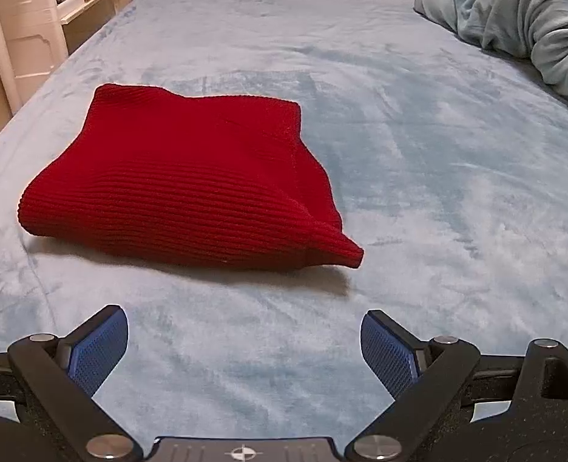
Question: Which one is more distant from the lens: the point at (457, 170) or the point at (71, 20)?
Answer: The point at (71, 20) is farther.

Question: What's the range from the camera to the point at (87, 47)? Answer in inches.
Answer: Its depth is about 35.6 inches.

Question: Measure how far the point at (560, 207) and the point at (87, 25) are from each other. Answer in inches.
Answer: Roughly 55.7 inches.

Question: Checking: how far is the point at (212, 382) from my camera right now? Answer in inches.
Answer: Close to 14.0 inches.

